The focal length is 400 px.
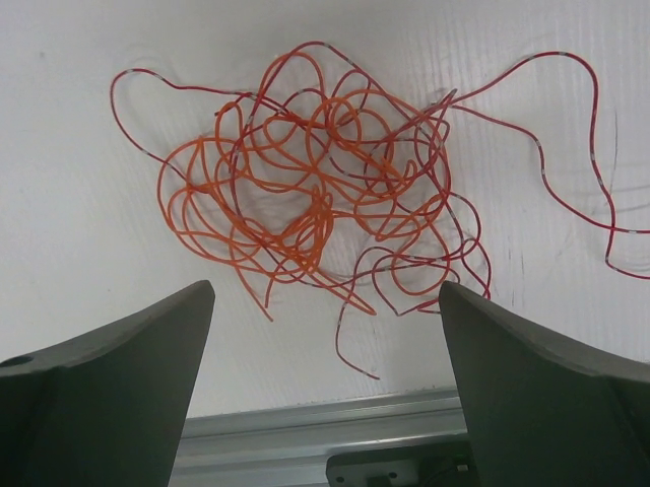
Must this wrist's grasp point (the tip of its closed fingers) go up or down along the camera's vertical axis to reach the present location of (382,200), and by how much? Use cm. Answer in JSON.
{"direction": "up", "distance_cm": 4.4}

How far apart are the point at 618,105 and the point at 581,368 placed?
18.1 cm

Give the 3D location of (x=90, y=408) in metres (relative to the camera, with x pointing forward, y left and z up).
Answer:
(0.075, 0.045, -0.031)

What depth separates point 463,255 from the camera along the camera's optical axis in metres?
0.209

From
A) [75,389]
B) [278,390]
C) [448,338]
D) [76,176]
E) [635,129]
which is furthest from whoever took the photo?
[278,390]

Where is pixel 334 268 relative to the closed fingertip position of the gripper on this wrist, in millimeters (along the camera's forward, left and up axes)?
(93, -7, 6)

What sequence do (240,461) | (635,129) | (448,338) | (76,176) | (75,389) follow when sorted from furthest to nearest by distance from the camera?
(240,461) > (76,176) > (635,129) > (448,338) > (75,389)

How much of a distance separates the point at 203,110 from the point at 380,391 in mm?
212

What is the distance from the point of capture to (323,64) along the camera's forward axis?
0.658ft

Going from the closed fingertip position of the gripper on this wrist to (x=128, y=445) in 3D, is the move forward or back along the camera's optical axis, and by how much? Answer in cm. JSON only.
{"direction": "back", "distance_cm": 6.0}

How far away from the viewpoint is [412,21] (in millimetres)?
189

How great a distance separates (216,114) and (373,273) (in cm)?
12.7

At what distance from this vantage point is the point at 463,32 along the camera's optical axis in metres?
0.188

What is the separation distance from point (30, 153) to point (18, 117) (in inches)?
0.83

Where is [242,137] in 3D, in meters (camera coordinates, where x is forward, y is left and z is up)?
(0.219, 0.046, 0.062)

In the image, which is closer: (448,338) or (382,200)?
(448,338)

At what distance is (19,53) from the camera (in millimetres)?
217

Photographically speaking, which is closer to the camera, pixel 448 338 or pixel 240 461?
pixel 448 338

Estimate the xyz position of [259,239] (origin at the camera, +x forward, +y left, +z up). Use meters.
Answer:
(0.238, 0.040, 0.005)

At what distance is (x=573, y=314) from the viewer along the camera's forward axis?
0.772 ft

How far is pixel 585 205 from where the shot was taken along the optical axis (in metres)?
0.211

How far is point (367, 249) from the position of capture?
234 mm

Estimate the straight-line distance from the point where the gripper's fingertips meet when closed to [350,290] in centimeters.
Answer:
9.9

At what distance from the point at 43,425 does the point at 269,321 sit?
20.0cm

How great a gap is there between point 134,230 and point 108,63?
9.6 cm

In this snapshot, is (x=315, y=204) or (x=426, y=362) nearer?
(x=315, y=204)

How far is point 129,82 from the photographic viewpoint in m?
0.216
